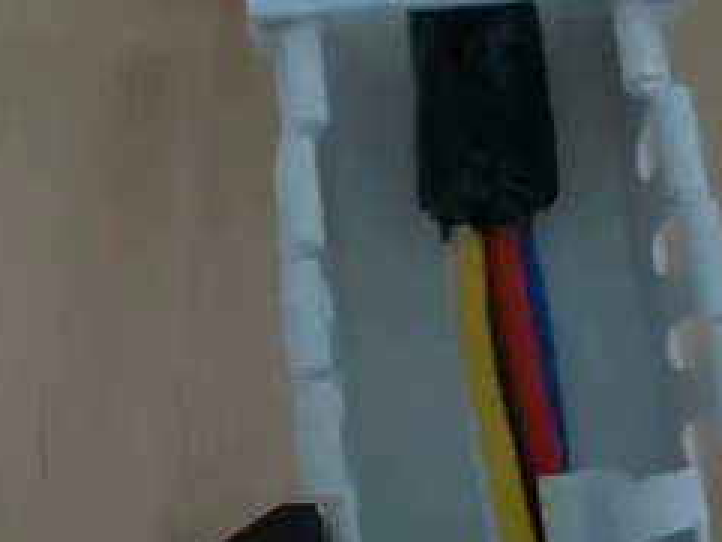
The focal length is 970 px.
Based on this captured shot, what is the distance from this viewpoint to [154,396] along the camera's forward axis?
158 mm

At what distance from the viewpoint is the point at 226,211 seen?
0.163 metres

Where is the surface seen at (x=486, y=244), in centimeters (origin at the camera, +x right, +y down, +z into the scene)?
(1.7, -0.3, 13.1)

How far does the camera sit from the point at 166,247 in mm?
163

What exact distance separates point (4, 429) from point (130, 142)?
0.166ft

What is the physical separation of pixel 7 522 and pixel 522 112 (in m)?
0.101

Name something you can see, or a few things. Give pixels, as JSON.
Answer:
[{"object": "slotted channel", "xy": [699, 372]}, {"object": "cables", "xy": [519, 402]}]

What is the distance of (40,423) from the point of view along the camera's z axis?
159 millimetres

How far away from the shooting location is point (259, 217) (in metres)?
0.162

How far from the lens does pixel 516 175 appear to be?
0.130 metres

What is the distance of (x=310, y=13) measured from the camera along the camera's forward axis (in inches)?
4.51

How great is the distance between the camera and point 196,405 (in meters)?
0.157

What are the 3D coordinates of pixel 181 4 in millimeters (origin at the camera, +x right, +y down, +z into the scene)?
(-29, -44, 172)

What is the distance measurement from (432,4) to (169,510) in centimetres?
8.8

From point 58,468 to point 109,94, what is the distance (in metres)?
0.062
